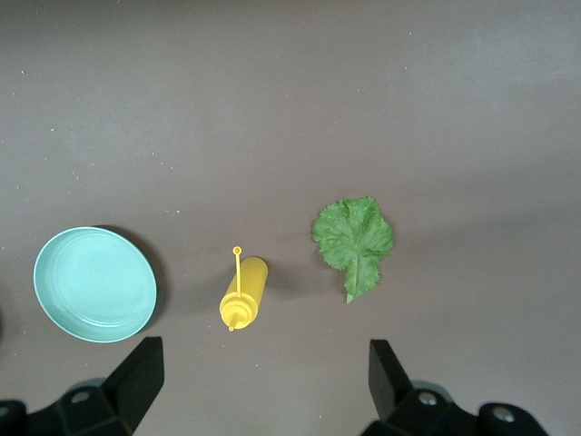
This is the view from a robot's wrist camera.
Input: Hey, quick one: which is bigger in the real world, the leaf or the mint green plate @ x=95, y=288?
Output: the mint green plate
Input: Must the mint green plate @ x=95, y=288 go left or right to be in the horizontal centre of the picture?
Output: right
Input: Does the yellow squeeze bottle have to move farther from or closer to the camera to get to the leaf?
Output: farther
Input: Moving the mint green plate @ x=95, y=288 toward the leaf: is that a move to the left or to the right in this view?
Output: right
